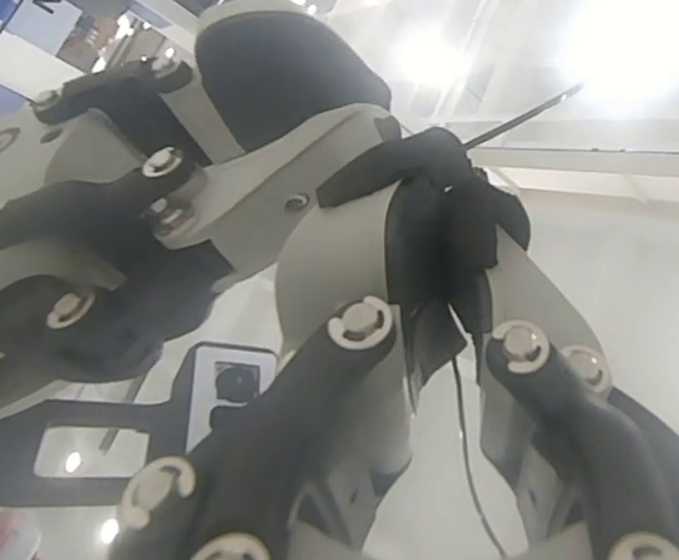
I'd like the distance from the camera to the point at (633, 171).
=> About 6.09 m
Pick the farther one: the point at (677, 206) or the point at (551, 59).
=> The point at (551, 59)
I'd like to know the distance between the point at (9, 1) and the point at (565, 240).
=> About 6.84 m
Please tell me the depth of the point at (9, 1) as seen from the camera.
=> About 5.79 m
Does the point at (677, 384) lie farther from the camera than the point at (512, 20)?
=> No
How far apart, point to point, are the point at (512, 20) and the point at (677, 206)?
=> About 4.22 m
Next, the distance between the point at (633, 171) and the point at (677, 384).
=> About 2.59 m
What distance is the point at (565, 240) from the camera at?
=> About 7.41 m
